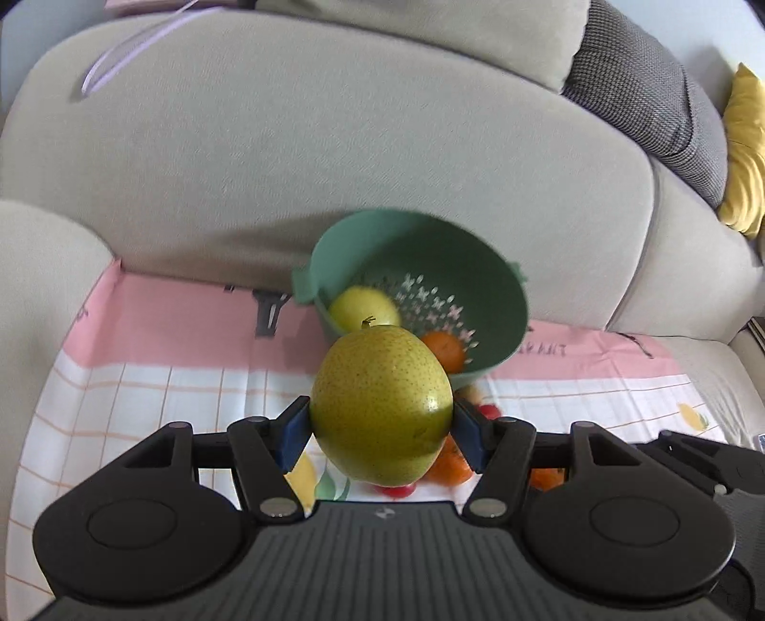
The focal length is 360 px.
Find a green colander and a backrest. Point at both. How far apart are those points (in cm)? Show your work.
Green colander: pixel (444, 279), depth ≈ 39.2 cm
Backrest: pixel (213, 160), depth ≈ 29.9 cm
Gap in the image plane ≈ 26.3 cm
Depth gap = 39.2 - 29.9 = 9.3 cm
Distance = √(gap in the image plane² + depth gap²) = √(26.3² + 9.3²) = 27.9 cm
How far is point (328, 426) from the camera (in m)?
0.121
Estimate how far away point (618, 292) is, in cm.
50.4
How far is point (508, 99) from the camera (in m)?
0.339
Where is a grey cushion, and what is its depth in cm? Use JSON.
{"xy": [625, 76], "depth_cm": 35.3}
